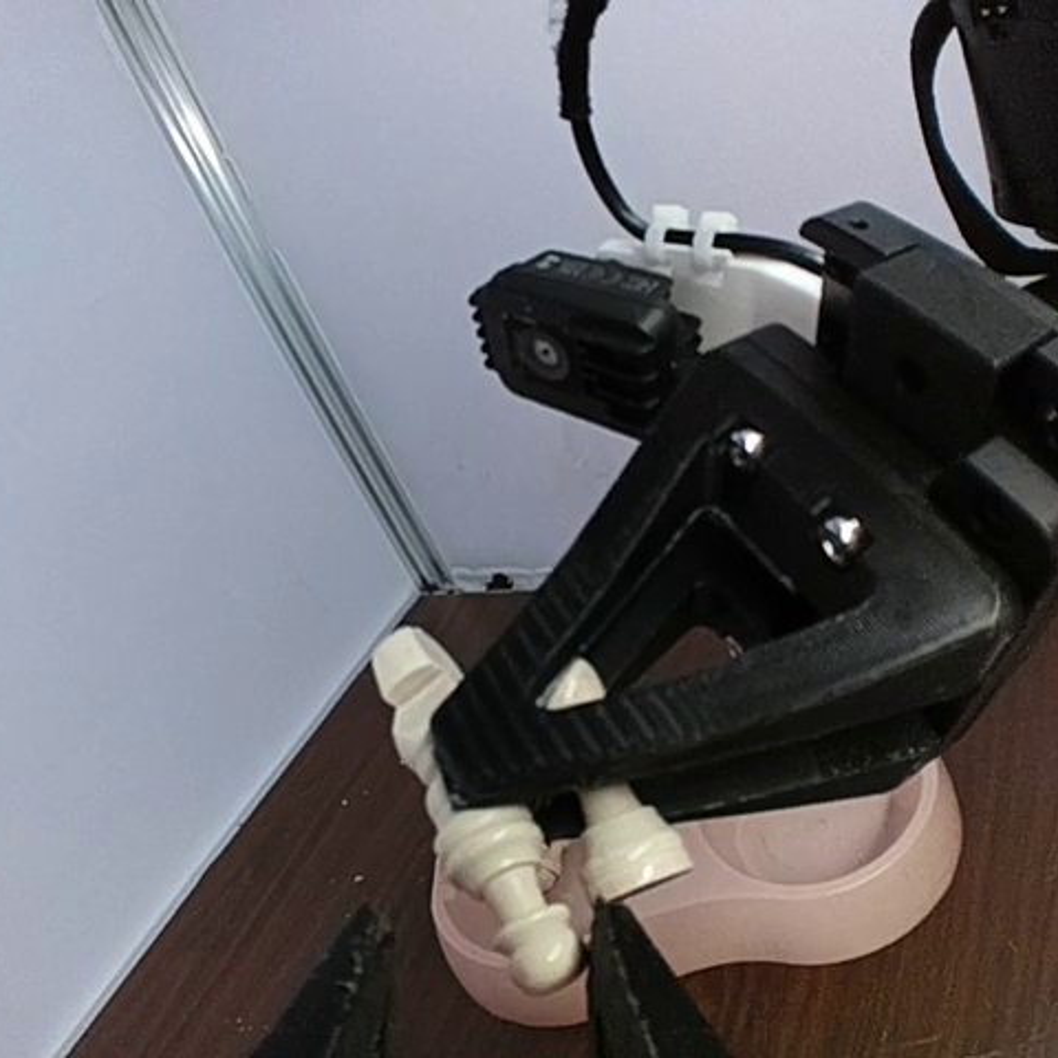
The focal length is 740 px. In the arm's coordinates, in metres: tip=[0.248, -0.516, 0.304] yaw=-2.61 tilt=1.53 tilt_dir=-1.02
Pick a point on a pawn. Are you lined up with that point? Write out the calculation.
Pawn: at (492, 849)
Going straight down, the gripper lands at: (493, 935)
Offset right in the picture: about 0.003 m
Offset up in the picture: about 0.009 m
Picture right, in the arm's axes = (cos(yaw), sin(yaw)) = (cos(-2.61), sin(-2.61)) = (-0.862, -0.507)
Picture up, in the arm's axes = (-sin(yaw), cos(yaw)) = (0.507, -0.862)
Move = offset right * picture right + offset up * picture up = 0.003 * (-0.862, -0.507) + 0.009 * (0.507, -0.862) = (0.002, -0.009) m
Target = tip + move = (0.248, -0.516) + (0.002, -0.009) = (0.250, -0.525) m
Distance to move = sqrt(0.002^2 + (-0.009)^2) = 0.009 m
Lined up (within 0.02 m)? 0.009 < 0.02, so yes
